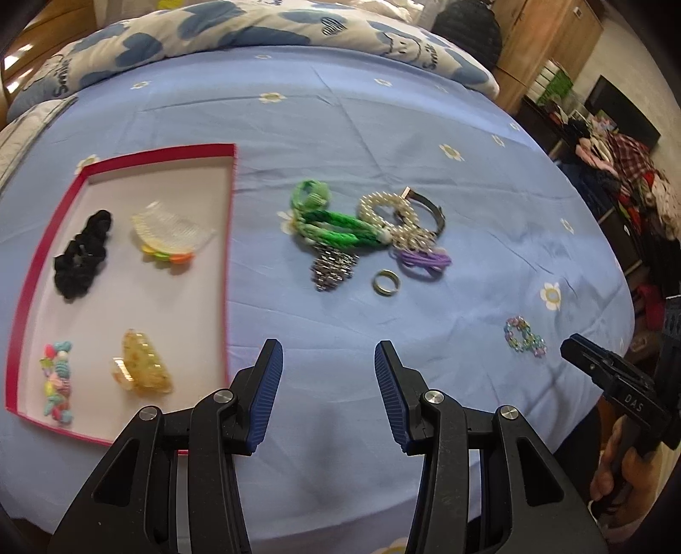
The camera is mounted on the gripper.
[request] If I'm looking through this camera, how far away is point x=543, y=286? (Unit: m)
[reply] 0.263m
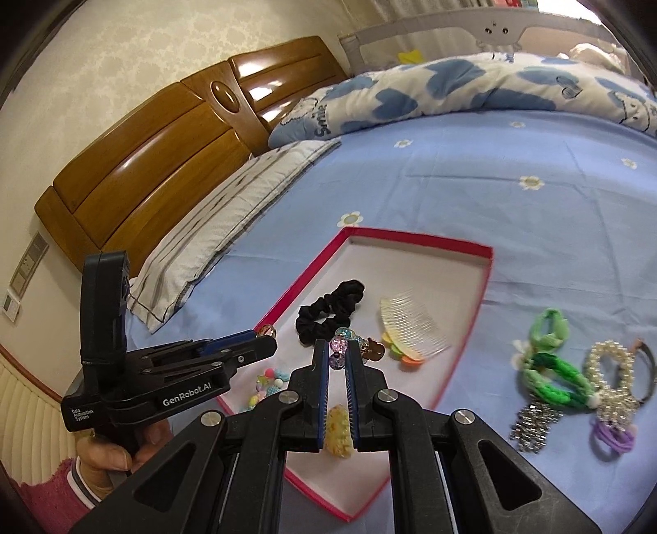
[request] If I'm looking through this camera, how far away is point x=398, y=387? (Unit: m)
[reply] 0.202m
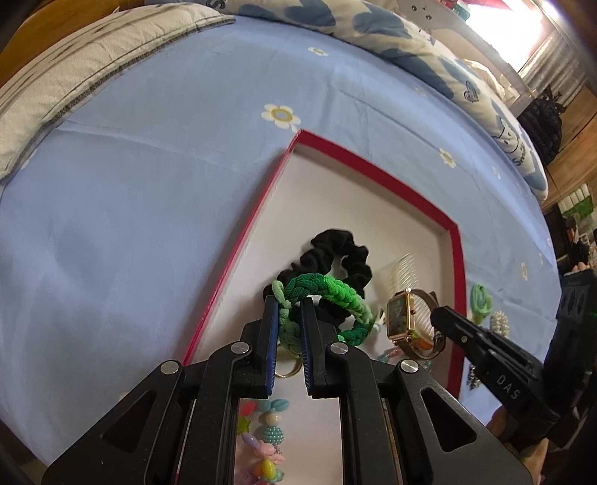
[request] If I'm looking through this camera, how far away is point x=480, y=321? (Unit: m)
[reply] 0.195m
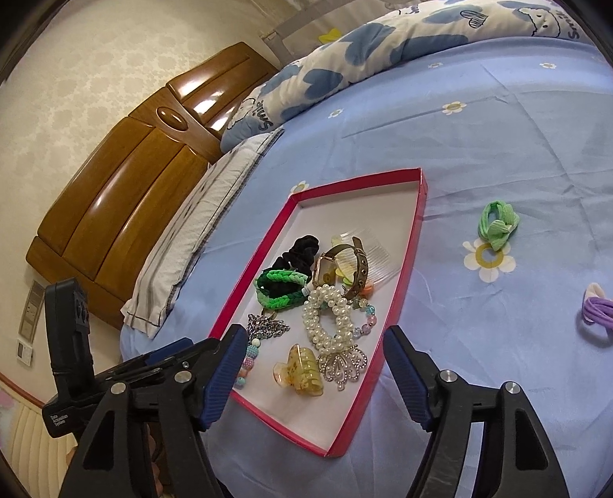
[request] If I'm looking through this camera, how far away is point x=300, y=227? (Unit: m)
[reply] 0.354m
